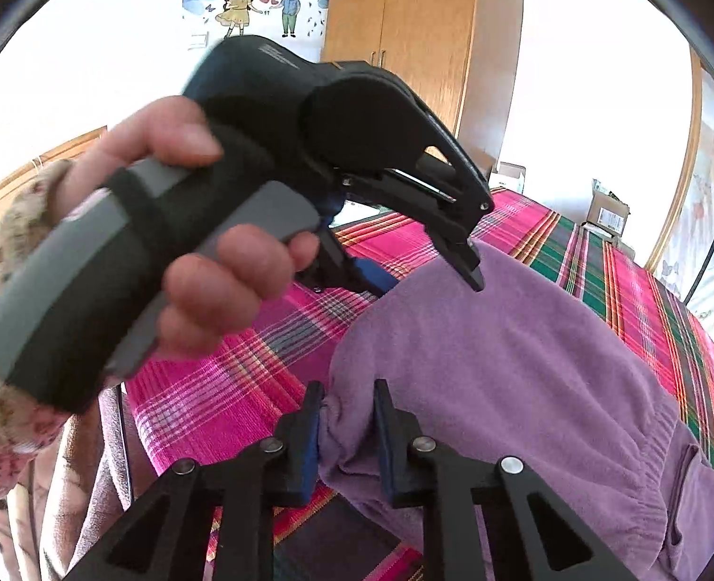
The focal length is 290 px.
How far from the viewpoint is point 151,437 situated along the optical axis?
100 millimetres

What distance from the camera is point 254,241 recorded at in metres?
0.07

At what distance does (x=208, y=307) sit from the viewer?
6.4 cm

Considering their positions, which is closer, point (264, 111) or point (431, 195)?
point (264, 111)

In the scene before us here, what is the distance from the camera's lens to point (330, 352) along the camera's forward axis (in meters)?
0.16

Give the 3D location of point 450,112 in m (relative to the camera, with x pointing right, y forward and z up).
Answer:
(0.342, 0.877, 0.652)

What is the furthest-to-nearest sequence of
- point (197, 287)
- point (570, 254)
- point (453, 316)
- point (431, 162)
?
point (570, 254) → point (453, 316) → point (431, 162) → point (197, 287)

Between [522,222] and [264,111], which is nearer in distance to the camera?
[264,111]

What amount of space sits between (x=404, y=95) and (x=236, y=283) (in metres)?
0.07

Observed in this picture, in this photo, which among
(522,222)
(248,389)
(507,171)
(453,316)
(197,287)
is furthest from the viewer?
(507,171)

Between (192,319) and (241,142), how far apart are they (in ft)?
0.17

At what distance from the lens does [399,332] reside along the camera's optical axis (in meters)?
0.14

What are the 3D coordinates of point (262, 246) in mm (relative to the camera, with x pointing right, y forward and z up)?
(-25, 73, 12)

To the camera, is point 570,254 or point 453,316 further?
point 570,254

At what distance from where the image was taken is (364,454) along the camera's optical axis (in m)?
0.10

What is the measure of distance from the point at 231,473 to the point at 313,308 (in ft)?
0.43

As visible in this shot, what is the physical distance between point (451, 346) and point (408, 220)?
0.21 m

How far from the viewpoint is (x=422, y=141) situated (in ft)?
0.28

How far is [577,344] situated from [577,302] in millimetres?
32

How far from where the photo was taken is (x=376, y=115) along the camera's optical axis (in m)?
0.08

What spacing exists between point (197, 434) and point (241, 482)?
0.236 feet

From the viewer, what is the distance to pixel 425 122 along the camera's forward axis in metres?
0.08

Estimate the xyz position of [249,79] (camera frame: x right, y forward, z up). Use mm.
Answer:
(-29, 60, 59)
